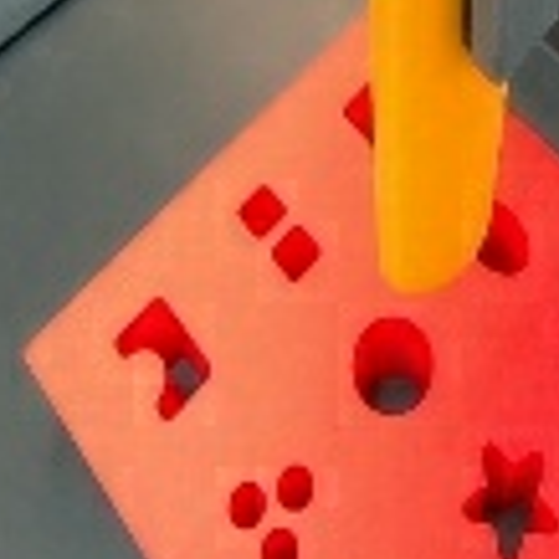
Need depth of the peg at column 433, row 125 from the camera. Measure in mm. Roughly 153 millimeters from the viewpoint.
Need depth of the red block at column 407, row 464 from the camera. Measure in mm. Roughly 336 millimeters from the viewpoint.
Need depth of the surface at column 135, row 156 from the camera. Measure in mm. Roughly 472 millimeters from the viewpoint.
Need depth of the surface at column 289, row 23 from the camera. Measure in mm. Roughly 495 millimeters from the viewpoint.
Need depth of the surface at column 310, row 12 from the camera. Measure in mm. Roughly 496 millimeters from the viewpoint.
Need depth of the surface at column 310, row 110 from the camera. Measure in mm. Roughly 407 millimeters from the viewpoint.
